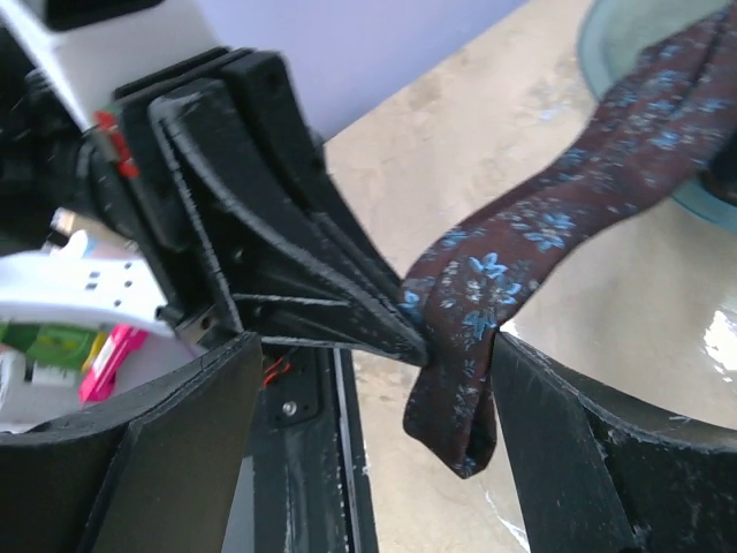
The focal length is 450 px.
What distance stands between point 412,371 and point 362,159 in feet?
0.892

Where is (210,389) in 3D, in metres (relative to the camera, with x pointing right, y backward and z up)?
(-0.038, -0.102, -0.024)

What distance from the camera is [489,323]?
0.466 feet

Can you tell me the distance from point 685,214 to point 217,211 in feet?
1.048

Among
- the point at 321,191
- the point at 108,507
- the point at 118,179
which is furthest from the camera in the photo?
the point at 321,191

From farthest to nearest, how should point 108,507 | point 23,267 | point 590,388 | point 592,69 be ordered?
point 23,267, point 592,69, point 590,388, point 108,507

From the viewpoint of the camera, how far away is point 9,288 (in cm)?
36.8

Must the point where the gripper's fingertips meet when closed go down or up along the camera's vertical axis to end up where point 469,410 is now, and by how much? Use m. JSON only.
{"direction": "down", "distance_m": 0.025}

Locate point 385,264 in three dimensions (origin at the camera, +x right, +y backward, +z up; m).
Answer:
(0.003, -0.168, 0.007)

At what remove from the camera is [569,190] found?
0.528ft

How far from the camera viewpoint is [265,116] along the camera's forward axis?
0.148 m

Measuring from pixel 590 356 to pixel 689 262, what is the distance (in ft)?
0.302

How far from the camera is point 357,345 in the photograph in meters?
0.179

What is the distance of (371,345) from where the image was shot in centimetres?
17.7

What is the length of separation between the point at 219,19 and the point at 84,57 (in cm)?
43.5

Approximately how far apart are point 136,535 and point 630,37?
485 millimetres

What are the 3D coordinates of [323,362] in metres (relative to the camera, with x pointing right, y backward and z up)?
(-0.056, -0.467, -0.081)

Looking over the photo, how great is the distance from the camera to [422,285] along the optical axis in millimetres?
161

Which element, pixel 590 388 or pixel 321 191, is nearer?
pixel 590 388

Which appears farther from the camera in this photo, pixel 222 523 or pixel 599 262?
pixel 599 262

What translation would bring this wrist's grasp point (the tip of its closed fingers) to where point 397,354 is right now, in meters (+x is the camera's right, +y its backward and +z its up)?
(0.009, -0.023, -0.009)

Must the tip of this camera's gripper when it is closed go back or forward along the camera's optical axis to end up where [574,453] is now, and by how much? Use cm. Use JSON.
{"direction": "back", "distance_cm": 6.5}

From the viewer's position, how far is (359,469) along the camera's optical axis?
0.402m

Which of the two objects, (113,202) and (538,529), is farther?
(113,202)

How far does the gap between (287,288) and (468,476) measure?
101 millimetres

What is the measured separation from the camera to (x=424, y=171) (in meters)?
0.479

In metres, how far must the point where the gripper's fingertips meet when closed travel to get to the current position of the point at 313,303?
0.033
